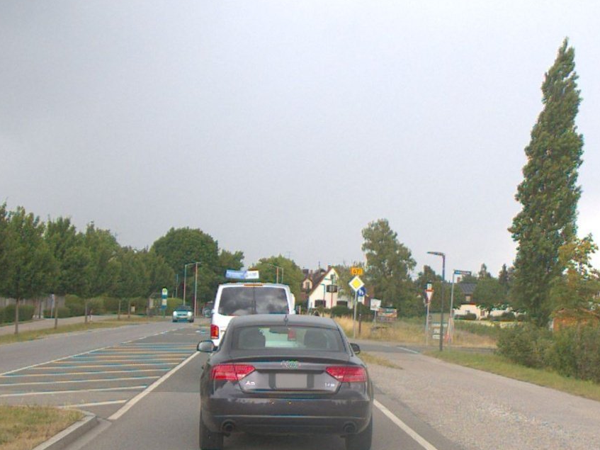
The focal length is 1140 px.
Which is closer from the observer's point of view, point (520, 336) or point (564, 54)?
point (520, 336)

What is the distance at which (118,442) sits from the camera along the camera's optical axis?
40.8ft

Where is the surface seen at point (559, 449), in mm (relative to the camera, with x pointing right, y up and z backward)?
(3008, -2476, -13154)

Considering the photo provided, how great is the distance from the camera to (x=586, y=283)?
4399 cm

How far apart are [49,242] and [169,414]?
61.1 m

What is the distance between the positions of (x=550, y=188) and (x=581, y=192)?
1.58m

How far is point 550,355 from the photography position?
39156 millimetres

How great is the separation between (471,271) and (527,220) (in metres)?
11.7

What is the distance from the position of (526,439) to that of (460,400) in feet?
21.2

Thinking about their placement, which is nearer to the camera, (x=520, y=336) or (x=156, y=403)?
(x=156, y=403)

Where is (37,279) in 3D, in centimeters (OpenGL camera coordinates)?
(-1448, -288, -6303)

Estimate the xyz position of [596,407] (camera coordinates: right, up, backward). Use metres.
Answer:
(5.50, -3.22, -21.07)

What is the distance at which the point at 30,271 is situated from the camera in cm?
6270

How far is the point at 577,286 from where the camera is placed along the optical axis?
4462cm

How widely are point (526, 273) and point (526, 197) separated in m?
3.90

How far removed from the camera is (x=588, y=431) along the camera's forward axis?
1644 centimetres

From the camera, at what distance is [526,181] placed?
60155 millimetres

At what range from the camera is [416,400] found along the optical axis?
65.8 ft

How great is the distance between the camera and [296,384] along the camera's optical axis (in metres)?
11.1

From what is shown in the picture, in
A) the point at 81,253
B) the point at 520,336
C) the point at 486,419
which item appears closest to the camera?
the point at 486,419

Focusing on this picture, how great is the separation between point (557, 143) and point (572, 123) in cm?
142

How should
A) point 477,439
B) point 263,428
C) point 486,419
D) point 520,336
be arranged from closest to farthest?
point 263,428
point 477,439
point 486,419
point 520,336

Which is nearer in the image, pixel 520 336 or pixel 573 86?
pixel 520 336
